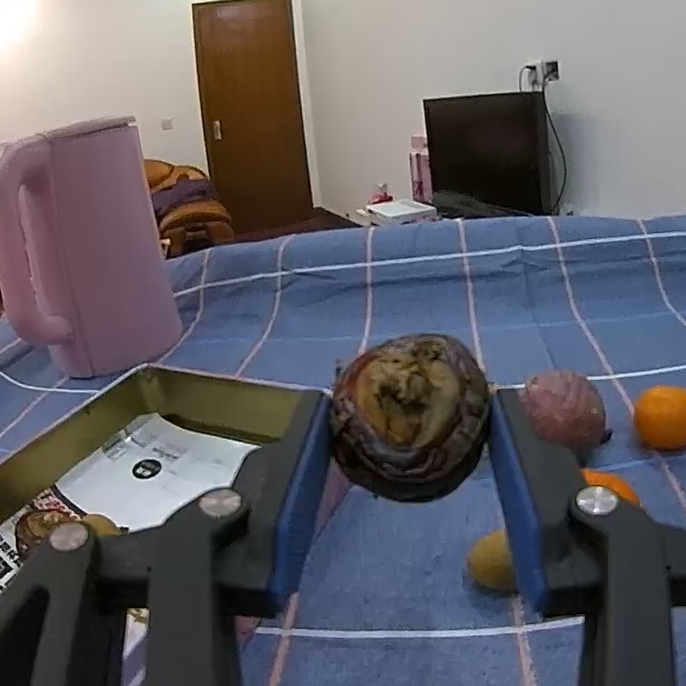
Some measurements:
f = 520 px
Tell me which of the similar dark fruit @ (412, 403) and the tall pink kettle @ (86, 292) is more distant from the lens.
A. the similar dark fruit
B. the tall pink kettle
B. the tall pink kettle
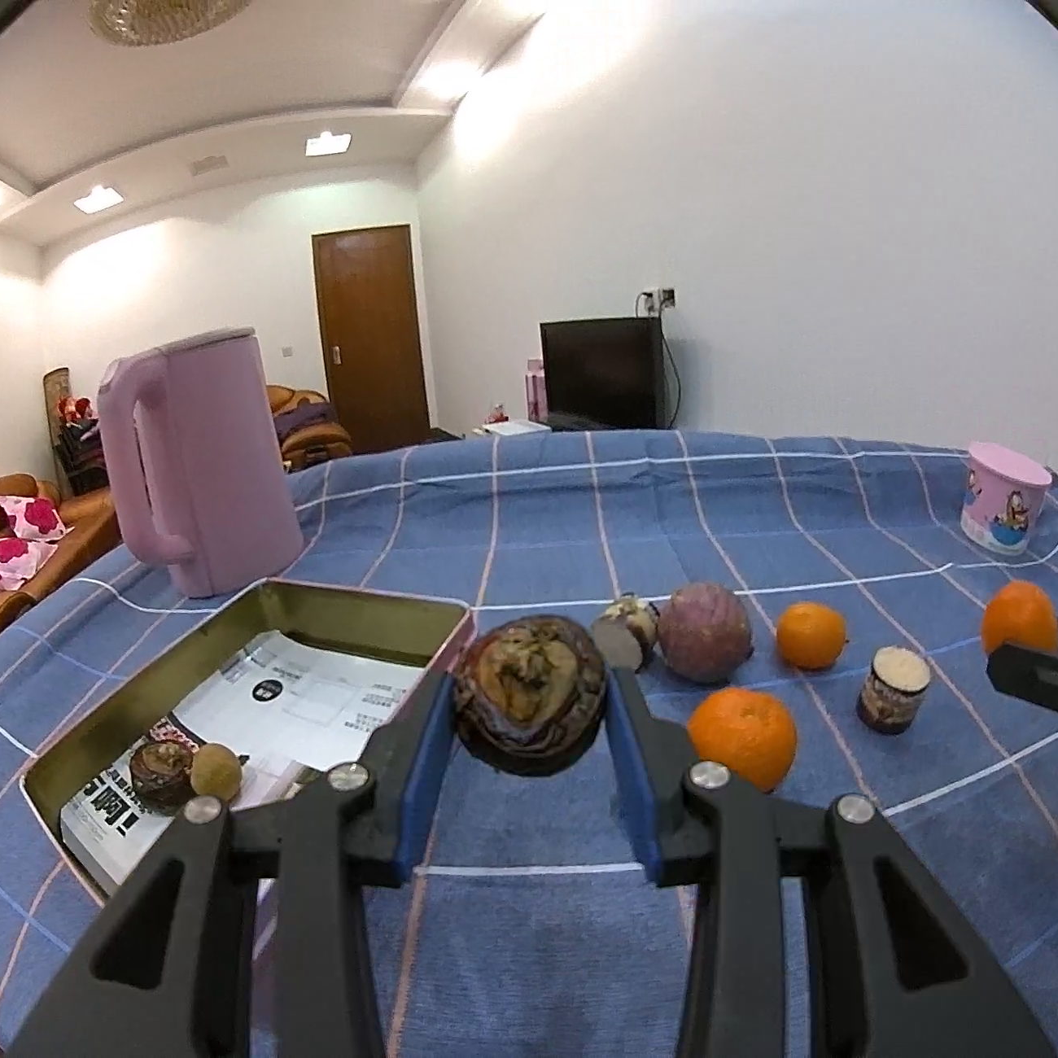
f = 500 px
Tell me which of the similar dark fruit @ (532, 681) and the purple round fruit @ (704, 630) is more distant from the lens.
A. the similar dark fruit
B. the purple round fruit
B. the purple round fruit
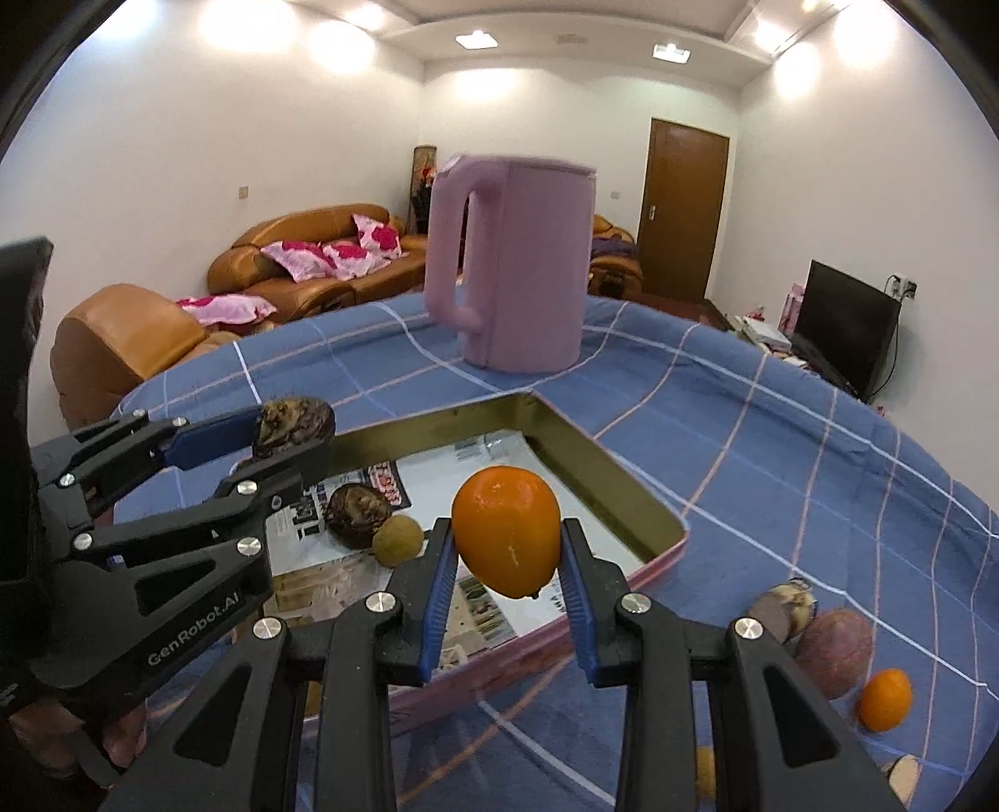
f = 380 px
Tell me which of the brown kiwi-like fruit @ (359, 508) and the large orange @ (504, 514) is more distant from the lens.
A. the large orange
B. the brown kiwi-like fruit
B. the brown kiwi-like fruit
